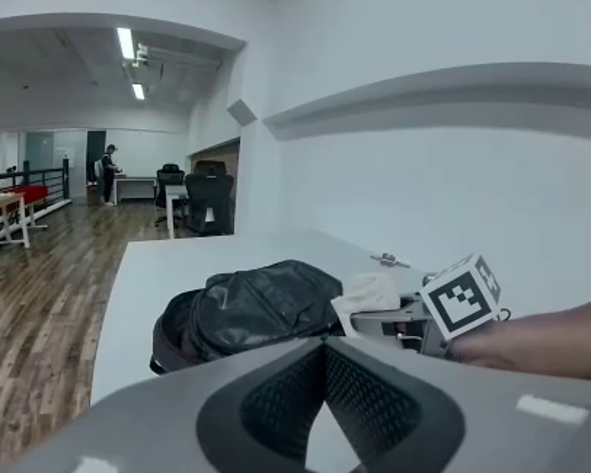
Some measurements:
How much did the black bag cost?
I can't tell its price from a photo.
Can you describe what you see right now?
In front of my gripper there's a black bag, and to its right a whitish cloth-like item beside another gripper device with a black-and-white marker cube and someone's arm reaching in. Beyond them is a large room with desks, dark office chairs and a person standing in the distance.
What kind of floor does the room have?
Brown wood-look planks.
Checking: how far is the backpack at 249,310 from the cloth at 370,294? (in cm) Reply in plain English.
It's about 22.3 cm.
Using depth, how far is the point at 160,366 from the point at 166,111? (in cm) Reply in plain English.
That's roughly 646.0 cm.
